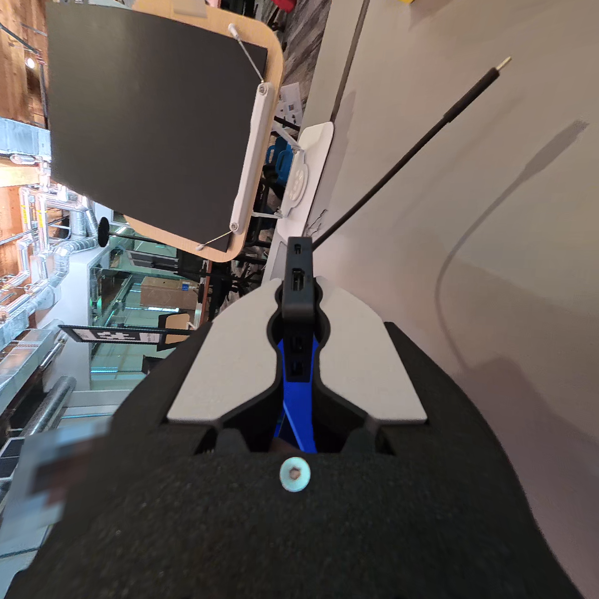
Okay, the free metal-tipped plug near (502, 64) versus pixel (361, 66): which one's closer to the camera? Answer in JSON.
Answer: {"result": "free metal-tipped plug near (502, 64)"}
Estimate depth: the grey table near (486, 291). In centimeters, please. Answer in JSON.
Answer: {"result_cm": 18.3}
Can you tell me whether the black HDMI switch near (297, 279) or pixel (36, 336) is closer to the camera? Answer in JSON.
Answer: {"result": "black HDMI switch near (297, 279)"}
Could you tell me how far apart the black HDMI switch near (297, 279) and the grey table near (486, 291) really are (centimeters)? Answer in JSON.
Answer: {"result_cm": 15.3}
For this image, determine the depth of pixel (493, 281). In centimeters, please. Answer in JSON.
Answer: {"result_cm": 18.0}
How far does the camera sit from pixel (594, 12) (centimeters)? Answer in JSON.
Answer: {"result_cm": 14.8}
i need the depth for pixel (173, 24)
In centimeters, please. Answer in JSON.
Answer: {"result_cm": 34.7}
Out of pixel (447, 336) and pixel (591, 296), which is closer in? Answer in JSON.
Answer: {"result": "pixel (591, 296)"}
